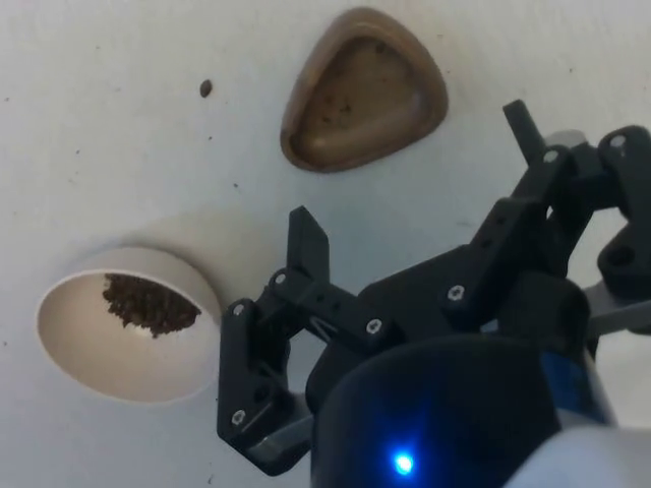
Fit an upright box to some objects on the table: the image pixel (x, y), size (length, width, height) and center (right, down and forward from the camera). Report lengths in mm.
1. brown triangular bowl: [368, 89], [92, 74, 28], [16, -75, 331] mm
2. white bowl: [75, 328], [114, 110, 56], [-122, 45, 412] mm

